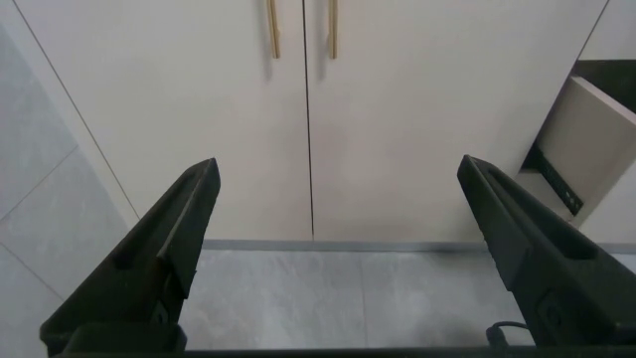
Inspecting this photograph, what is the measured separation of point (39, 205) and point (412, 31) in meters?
0.635

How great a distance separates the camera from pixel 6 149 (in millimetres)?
459

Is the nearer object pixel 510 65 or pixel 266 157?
pixel 510 65

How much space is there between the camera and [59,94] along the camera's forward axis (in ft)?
1.731

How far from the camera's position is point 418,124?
556 mm

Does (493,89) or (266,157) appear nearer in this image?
(493,89)

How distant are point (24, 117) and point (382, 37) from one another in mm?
547

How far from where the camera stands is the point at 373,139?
57.8 cm

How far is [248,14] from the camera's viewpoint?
448 millimetres

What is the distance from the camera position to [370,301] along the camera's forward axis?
2.538 feet

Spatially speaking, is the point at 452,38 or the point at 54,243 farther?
the point at 54,243

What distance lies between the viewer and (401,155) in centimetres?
60.0

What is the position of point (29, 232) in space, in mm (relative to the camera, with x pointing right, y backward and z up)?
(-451, -500, -79)

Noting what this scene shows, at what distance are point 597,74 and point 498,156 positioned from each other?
18.6cm

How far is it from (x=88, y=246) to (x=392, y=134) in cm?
61.5

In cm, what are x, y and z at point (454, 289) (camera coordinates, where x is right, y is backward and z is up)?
(33.4, -79.5, -26.5)

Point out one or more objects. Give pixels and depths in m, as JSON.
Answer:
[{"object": "cupboard doors", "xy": [313, 97], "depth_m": 0.528}]

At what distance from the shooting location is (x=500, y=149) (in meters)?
0.586
